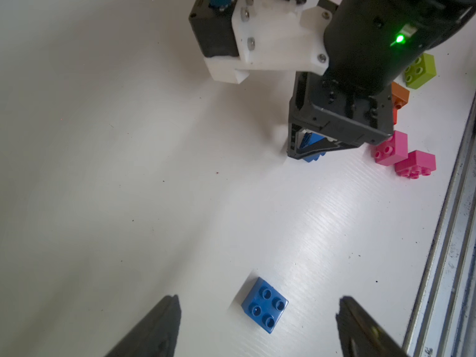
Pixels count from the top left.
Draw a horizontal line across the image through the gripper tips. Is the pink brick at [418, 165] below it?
Nope
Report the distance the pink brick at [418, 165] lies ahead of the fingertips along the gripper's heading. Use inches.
7.3
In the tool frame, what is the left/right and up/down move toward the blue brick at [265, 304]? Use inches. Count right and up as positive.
0.2, -3.7
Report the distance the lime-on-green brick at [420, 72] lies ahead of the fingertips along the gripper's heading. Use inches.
11.1
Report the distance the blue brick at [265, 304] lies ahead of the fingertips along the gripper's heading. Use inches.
2.7
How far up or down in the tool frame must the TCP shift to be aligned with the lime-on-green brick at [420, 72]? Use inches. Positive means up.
3.5
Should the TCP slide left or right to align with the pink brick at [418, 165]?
right
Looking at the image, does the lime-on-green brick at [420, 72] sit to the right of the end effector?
Yep
